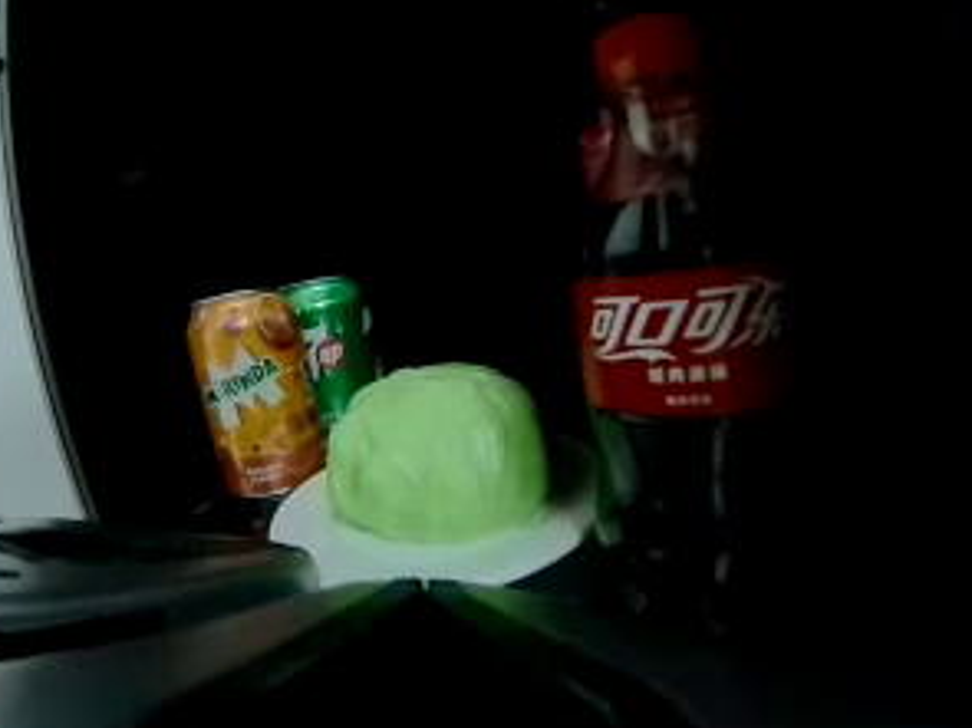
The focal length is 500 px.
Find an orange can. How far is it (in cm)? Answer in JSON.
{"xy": [245, 334], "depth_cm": 24.4}
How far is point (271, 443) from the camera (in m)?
0.251
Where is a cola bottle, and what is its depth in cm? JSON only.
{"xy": [683, 354], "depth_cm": 10.3}
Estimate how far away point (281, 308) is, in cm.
26.1
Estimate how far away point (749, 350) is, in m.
0.098
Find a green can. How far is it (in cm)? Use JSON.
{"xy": [334, 311], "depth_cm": 29.9}
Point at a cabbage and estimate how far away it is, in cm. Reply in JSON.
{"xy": [479, 469], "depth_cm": 17.4}
